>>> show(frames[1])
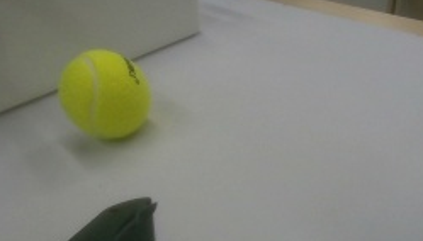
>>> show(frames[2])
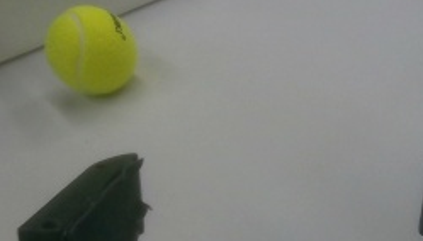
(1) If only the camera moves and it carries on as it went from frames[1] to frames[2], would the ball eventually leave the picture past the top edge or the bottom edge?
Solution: The top edge.
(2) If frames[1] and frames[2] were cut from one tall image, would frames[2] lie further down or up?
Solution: Down.
